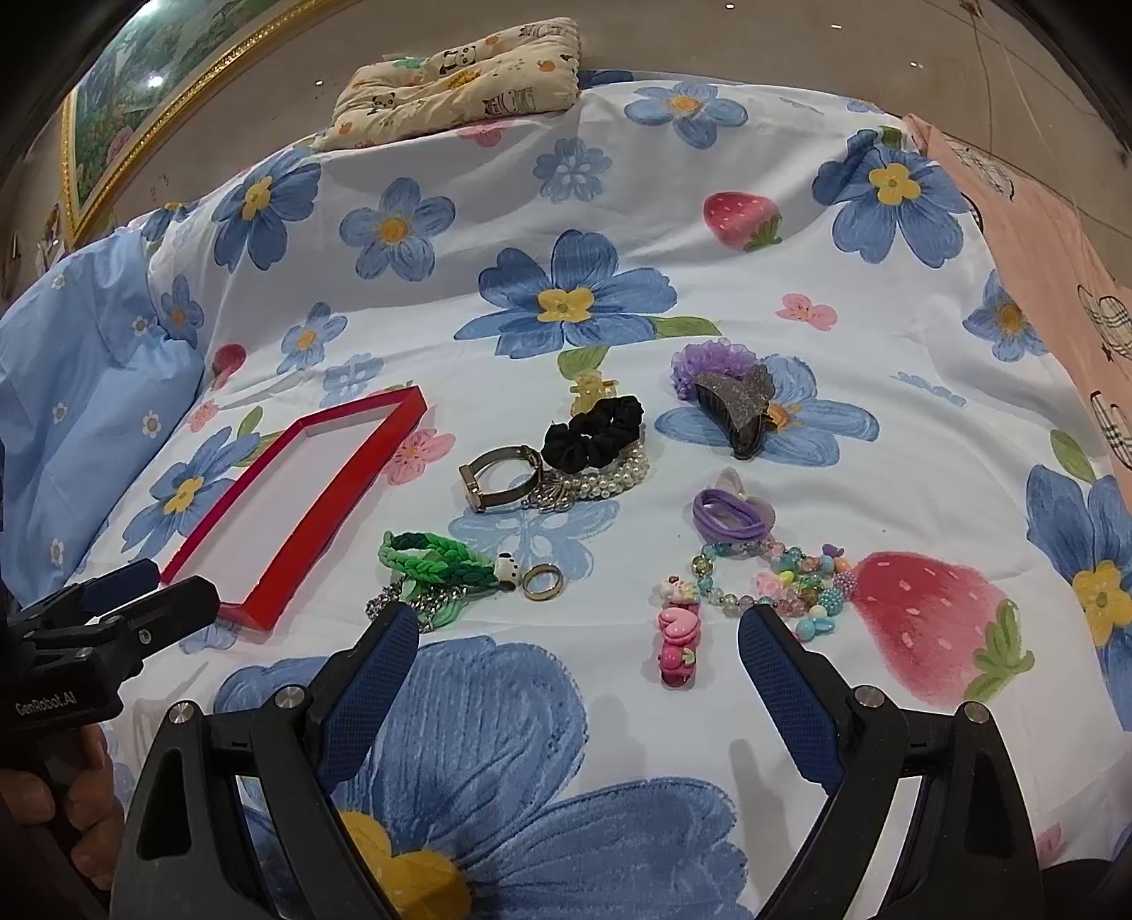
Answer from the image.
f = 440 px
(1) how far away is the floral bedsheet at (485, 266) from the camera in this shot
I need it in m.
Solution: Approximately 0.56 meters.
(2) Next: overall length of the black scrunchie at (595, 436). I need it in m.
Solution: Maybe 0.08 meters.
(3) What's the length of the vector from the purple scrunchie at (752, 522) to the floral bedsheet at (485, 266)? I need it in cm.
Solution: My estimate is 53 centimeters.
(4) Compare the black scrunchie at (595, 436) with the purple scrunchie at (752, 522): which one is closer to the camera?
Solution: The purple scrunchie is closer.
